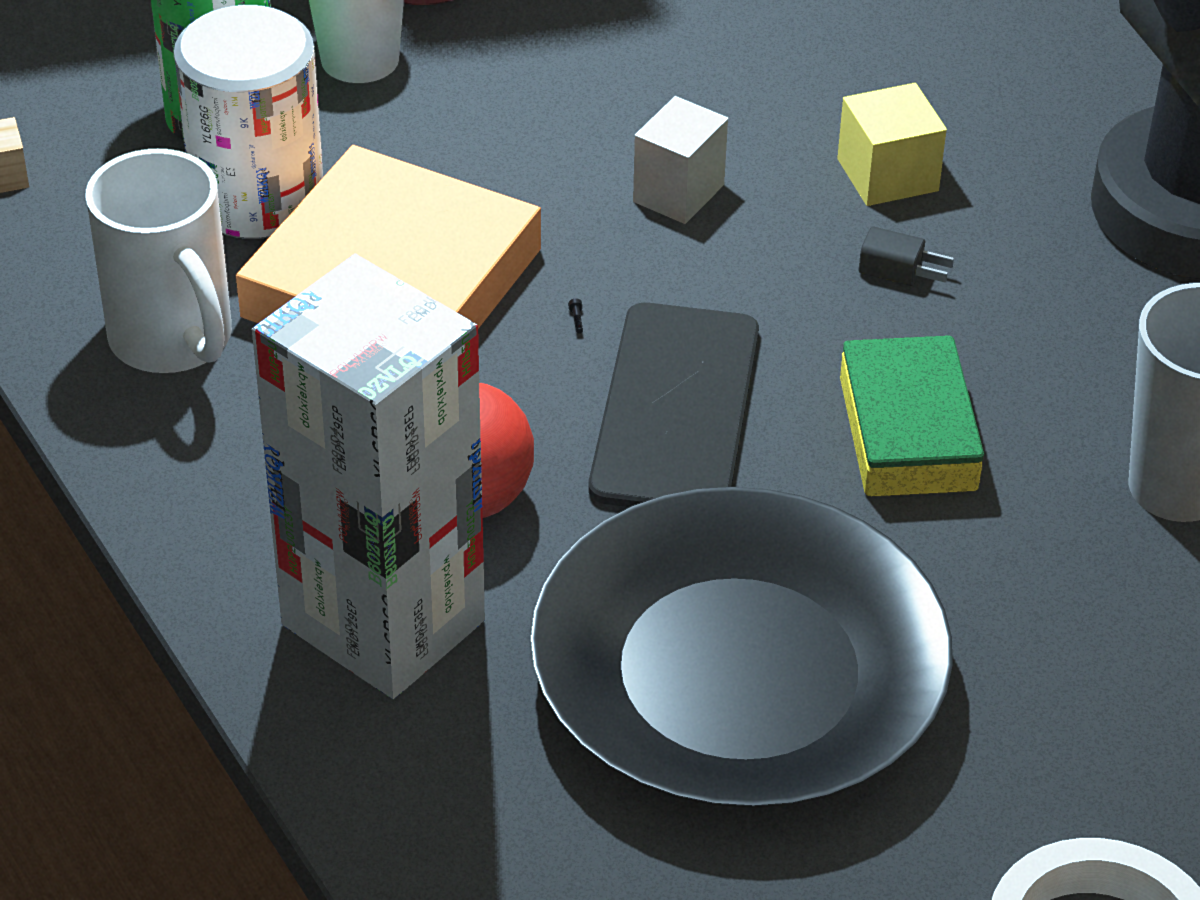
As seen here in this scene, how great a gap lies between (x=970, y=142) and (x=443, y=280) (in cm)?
33.8

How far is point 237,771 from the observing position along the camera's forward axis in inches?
50.88

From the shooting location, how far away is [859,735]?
1.285 metres

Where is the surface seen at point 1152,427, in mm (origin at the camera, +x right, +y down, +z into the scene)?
(269, -11, 1360)

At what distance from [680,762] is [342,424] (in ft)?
0.738

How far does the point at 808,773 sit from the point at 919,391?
0.810 ft

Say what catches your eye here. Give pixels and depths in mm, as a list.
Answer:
- block (680, 159): 1526 mm
- plate (742, 646): 1330 mm

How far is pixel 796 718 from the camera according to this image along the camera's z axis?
1.299 m

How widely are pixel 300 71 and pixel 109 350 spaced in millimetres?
179

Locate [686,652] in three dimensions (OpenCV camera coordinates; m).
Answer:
(0.041, 0.096, 1.327)

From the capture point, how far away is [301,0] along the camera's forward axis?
5.572 ft

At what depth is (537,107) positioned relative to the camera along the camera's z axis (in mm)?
1627

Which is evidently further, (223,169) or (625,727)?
(223,169)

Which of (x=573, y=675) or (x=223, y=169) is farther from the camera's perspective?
(x=223, y=169)

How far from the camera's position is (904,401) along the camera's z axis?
1418mm

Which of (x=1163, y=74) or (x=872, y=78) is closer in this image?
(x=1163, y=74)

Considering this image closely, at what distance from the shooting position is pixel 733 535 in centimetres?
136.9

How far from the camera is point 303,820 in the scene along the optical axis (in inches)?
49.55
